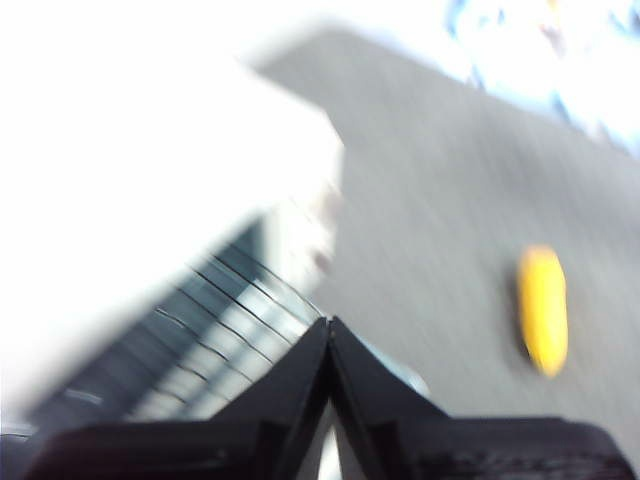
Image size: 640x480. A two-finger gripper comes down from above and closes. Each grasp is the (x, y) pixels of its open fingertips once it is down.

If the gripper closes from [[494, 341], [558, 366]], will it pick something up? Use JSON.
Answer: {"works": false, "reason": "slips"}

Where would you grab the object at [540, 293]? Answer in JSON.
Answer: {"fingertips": [[504, 288], [573, 333]]}

